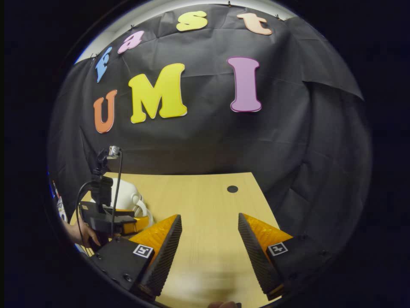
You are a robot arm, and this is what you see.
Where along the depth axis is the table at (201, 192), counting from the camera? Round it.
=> 66 centimeters
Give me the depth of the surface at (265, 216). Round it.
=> 47 centimeters
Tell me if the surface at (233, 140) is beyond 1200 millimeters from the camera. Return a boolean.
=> false
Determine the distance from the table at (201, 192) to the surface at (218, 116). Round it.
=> 43 centimeters
